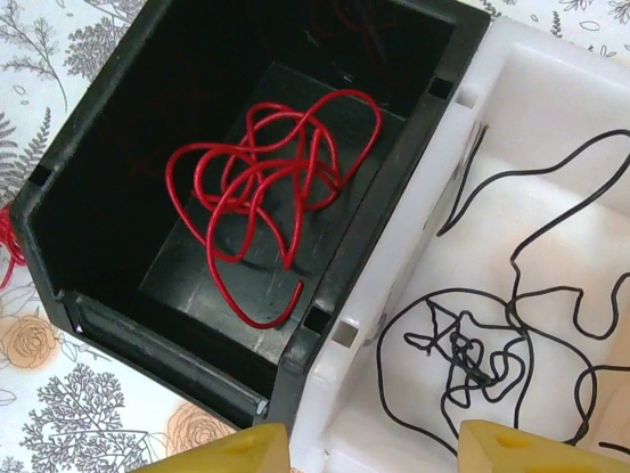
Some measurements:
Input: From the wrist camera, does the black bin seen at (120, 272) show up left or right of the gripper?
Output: Left.
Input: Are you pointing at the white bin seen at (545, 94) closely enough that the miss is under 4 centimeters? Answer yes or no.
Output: No.
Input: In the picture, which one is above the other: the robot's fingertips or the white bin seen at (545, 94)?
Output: The white bin seen at (545, 94).
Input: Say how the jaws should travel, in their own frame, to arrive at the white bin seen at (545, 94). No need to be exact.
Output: 7 centimeters to the right / 6 centimeters up / 11 centimeters forward.
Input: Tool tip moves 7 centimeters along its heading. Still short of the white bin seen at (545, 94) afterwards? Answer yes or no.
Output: Yes.
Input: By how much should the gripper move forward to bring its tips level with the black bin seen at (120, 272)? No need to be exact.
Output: 12 centimeters.
